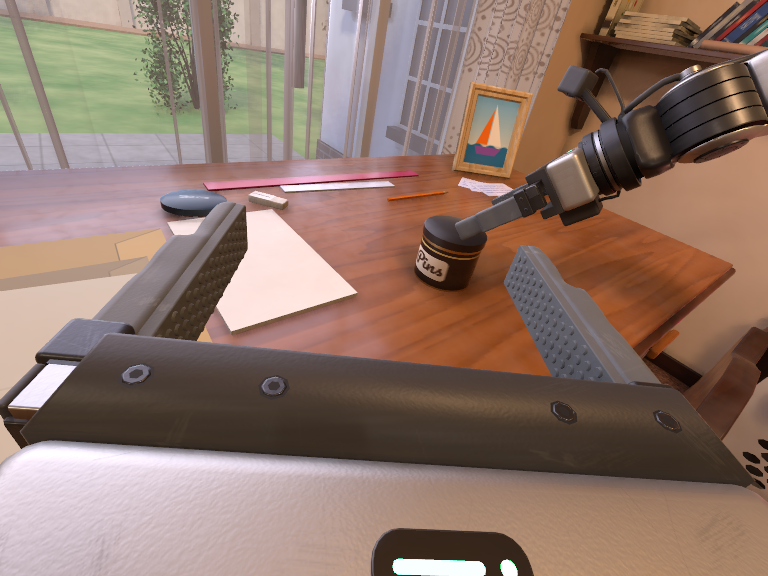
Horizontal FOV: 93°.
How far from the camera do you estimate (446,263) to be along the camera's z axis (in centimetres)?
45.9

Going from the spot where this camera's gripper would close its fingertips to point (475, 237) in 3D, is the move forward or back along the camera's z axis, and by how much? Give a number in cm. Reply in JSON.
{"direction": "forward", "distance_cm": 31.1}

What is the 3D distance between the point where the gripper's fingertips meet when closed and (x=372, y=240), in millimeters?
418

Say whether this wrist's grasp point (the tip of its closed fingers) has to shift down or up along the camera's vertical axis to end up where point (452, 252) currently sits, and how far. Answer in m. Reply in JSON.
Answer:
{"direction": "up", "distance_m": 0.027}

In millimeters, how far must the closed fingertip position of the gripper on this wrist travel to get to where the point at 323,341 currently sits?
239

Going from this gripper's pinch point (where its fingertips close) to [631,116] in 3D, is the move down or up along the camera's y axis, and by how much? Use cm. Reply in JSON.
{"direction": "up", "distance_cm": 13.5}

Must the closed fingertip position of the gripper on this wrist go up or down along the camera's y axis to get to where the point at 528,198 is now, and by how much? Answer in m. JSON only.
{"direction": "up", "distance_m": 0.068}

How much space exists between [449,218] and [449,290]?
0.10m

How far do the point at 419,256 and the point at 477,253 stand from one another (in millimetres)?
76

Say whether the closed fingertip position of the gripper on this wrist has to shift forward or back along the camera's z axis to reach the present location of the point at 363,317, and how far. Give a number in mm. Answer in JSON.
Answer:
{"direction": "forward", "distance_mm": 260}

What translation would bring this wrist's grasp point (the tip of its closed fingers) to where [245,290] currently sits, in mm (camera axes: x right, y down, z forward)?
(-155, 20, 256)

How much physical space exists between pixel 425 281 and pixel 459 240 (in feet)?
0.24

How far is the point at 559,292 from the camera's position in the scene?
4.95 inches

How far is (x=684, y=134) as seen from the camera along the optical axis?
0.30m

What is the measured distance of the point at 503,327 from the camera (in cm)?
44.1

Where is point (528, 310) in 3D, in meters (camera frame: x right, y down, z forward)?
(0.055, 0.009, 0.139)

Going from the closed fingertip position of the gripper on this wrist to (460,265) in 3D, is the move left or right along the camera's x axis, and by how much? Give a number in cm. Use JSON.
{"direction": "right", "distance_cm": 9.6}

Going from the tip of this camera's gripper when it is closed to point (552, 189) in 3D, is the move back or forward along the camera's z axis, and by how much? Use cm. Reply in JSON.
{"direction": "forward", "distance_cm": 19.2}

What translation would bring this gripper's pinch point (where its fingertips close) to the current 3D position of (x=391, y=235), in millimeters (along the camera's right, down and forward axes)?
(12, -68, 439)

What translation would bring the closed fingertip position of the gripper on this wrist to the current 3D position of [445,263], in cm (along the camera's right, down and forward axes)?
(7.7, -1.4, 30.8)
